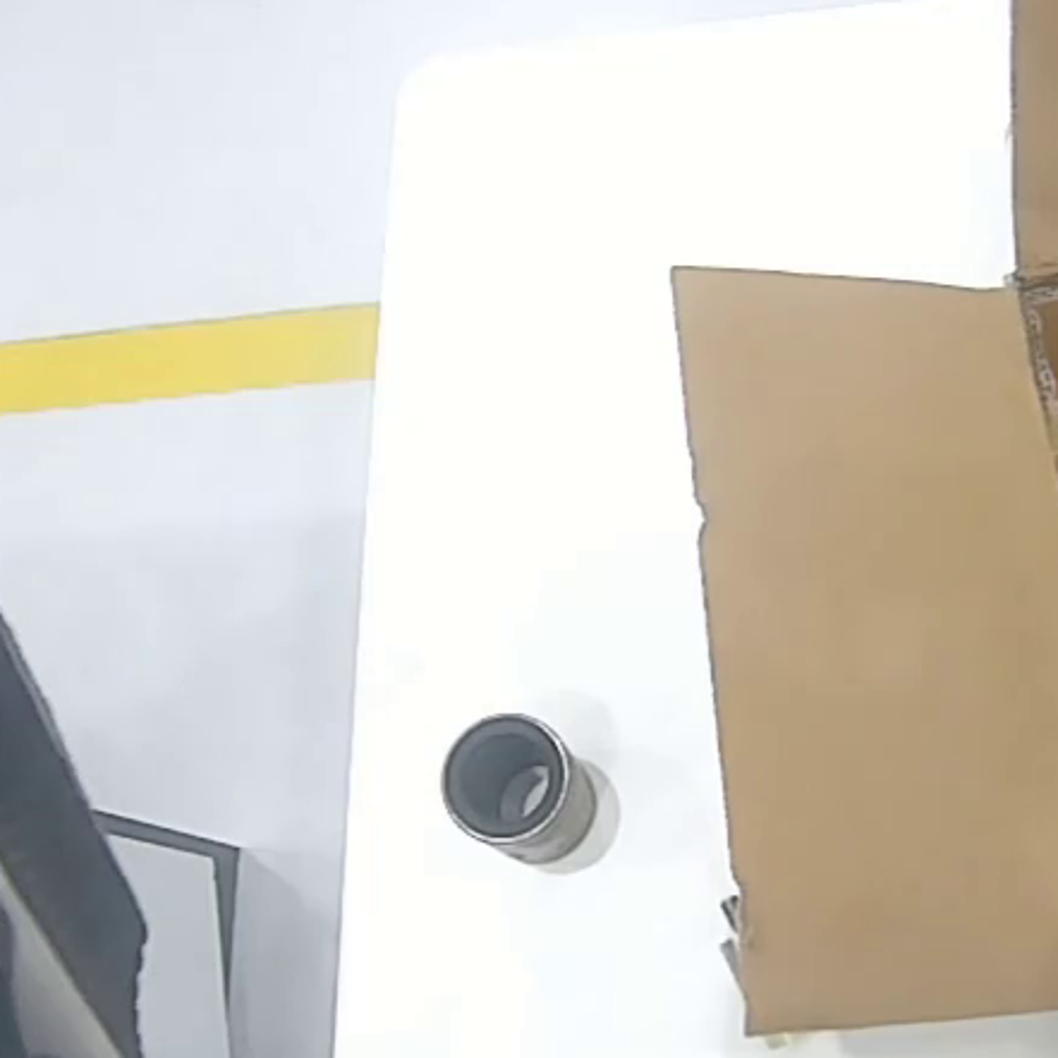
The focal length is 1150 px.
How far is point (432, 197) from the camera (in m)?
0.626
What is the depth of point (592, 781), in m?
0.511
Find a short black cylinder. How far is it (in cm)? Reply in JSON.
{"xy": [527, 788], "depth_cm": 44.4}
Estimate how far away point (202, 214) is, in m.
1.410
